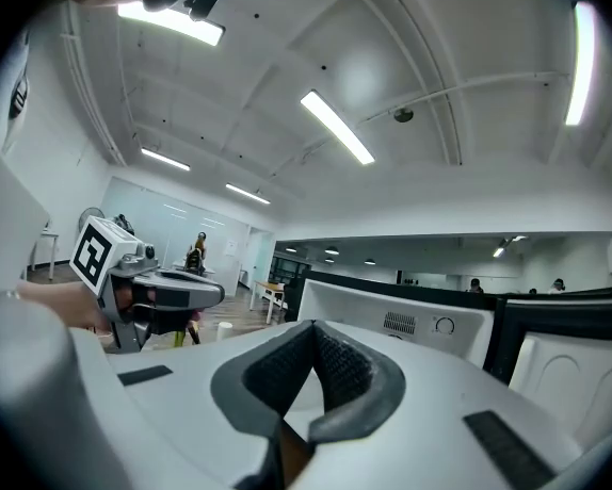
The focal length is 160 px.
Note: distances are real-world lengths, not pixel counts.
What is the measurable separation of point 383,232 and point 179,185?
491.9cm

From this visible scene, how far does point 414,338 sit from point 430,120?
266.2 centimetres

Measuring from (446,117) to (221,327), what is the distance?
2.978m

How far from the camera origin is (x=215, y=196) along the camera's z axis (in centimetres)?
408.9

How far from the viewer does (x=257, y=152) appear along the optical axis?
3217 millimetres

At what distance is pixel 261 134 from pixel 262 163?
2.950 ft

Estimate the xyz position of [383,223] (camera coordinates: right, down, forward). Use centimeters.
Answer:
(138.0, -38.9, 267.1)

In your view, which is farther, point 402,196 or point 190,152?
point 190,152

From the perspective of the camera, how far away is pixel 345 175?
10.759ft

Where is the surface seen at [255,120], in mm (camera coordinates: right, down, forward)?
(-939, -2205, 2392)

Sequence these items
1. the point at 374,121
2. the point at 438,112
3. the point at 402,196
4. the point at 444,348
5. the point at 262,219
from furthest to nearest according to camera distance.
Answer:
the point at 262,219
the point at 402,196
the point at 374,121
the point at 438,112
the point at 444,348

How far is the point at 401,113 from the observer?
1.094 meters

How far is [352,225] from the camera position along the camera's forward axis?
3.181m

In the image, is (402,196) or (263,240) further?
(263,240)

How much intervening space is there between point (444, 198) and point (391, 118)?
1429 millimetres

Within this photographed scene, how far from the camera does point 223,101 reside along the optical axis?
200.7 cm

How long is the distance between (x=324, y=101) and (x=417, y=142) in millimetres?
1709

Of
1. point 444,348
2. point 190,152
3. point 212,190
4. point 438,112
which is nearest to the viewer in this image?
point 444,348

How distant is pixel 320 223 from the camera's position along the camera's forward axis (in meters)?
3.899

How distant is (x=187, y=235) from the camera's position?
3685 millimetres

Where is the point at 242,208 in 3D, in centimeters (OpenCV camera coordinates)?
(-189.1, -108.1, 458.0)

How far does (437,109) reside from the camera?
122.1cm

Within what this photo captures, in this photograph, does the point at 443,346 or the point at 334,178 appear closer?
the point at 443,346
